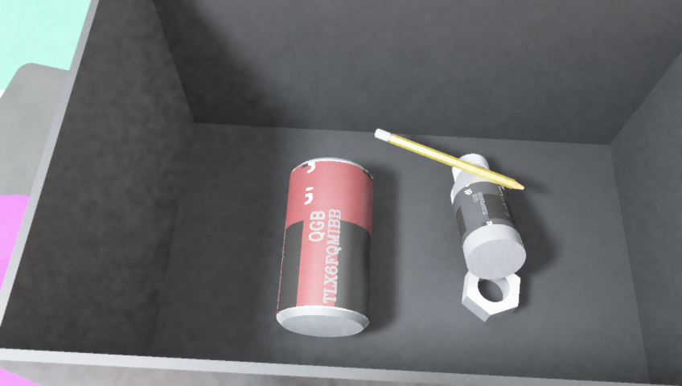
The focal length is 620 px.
Give the depth of the nut seen at (486, 306) relative to the camera. Answer in a sentence.
I'd say 46.4 centimeters.
depth of the bottle seen at (486, 223)
Answer in a sentence.
The camera is 44.5 centimeters from the bottle seen at (486, 223).
Depth order question: does the can seen at (326, 249) come after the surface at (234, 127) going away from the camera?
No
Give an estimate of the distance between the pencil seen at (448, 159) and the can seen at (326, 249). Tell me briefly.
Around 12.5 centimeters, point to point.
distance camera the pencil seen at (448, 159)
Tell me briefly.
Maybe 48.4 centimeters.
How far from the camera would you say the surface at (276, 227) is? Tell me briefly.
Maybe 51.2 centimeters.
Give the depth of the surface at (537, 14) relative to the camera. Tell me briefly.
Close to 41.6 centimeters.
